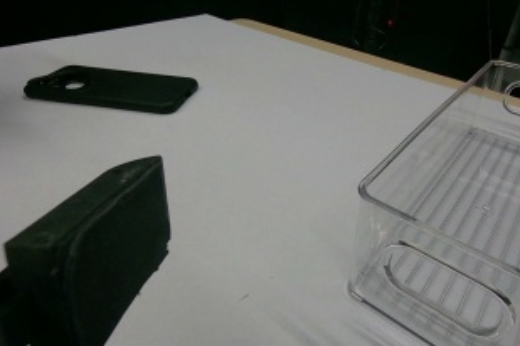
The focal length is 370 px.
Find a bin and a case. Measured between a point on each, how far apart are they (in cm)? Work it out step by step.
Bin: pixel (428, 152), depth ≈ 24.9 cm
Case: pixel (111, 88), depth ≈ 38.7 cm
Offset across the image ≈ 29.9 cm
Depth offset = 38.7 - 24.9 = 13.8 cm
Total distance = √(offset across the image² + depth offset²) = √(29.9² + 13.8²) = 32.9 cm
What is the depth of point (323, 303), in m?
0.200
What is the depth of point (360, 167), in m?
0.309
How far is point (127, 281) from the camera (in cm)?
6.6
